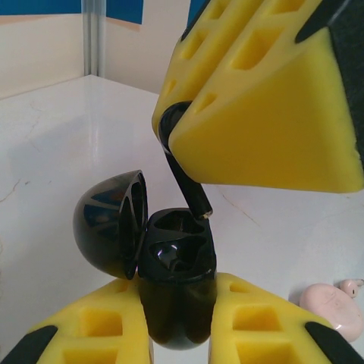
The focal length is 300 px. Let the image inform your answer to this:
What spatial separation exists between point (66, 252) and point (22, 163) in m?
0.166

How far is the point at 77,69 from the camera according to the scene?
0.735 metres

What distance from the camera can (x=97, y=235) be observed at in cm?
7.6

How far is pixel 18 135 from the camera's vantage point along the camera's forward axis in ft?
1.413

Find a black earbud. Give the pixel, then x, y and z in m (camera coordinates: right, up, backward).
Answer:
(190, 190), at (0.002, -0.002, -0.083)

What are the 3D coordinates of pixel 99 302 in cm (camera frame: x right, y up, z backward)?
(-2.0, -3.0, -7.2)

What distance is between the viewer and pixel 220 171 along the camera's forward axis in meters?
0.069

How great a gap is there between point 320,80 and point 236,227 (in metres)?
0.300

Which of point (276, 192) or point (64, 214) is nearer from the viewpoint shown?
point (64, 214)

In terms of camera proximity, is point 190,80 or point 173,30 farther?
point 173,30

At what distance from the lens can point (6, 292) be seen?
22.8cm

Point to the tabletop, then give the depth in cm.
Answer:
(24,175), 35.5 cm

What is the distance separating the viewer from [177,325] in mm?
75

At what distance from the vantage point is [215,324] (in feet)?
0.208

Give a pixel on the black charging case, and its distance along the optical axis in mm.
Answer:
(177, 318), 73 mm

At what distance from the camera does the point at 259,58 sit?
6.4 centimetres

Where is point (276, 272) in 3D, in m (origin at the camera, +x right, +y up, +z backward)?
(0.092, -0.088, -0.291)

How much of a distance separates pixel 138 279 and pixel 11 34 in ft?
2.089

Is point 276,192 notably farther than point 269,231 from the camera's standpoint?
Yes

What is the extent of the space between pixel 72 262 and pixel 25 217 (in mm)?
79
